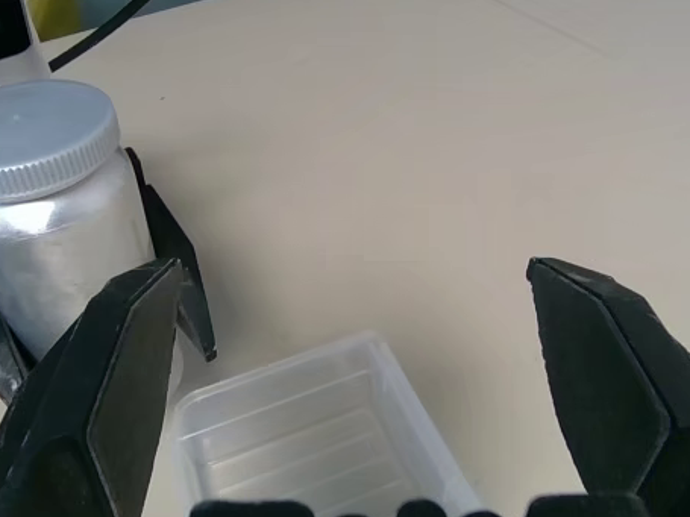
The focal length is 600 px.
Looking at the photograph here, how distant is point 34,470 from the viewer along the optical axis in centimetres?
6.9

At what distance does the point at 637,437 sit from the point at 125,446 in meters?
0.072

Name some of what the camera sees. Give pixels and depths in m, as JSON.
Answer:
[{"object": "bottle", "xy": [46, 231], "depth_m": 0.151}, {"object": "box", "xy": [317, 435], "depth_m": 0.284}]

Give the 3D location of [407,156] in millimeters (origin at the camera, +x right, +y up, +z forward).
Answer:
(46, 76, 448)

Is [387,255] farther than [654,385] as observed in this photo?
Yes

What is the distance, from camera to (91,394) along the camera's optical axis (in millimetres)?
79

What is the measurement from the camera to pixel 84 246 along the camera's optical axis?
15.9 centimetres

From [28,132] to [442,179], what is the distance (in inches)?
12.42

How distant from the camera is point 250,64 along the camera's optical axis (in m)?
0.586

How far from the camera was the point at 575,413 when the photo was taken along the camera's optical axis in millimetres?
103

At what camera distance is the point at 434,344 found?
31.7 centimetres

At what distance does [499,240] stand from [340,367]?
0.134m

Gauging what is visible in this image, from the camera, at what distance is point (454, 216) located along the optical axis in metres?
0.393

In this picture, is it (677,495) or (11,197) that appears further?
(11,197)

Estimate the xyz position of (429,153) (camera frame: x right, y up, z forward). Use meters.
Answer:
(0.063, 0.078, 0.449)

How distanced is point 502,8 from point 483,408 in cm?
49.6

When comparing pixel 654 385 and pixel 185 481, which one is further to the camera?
pixel 185 481

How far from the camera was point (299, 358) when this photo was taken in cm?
30.9
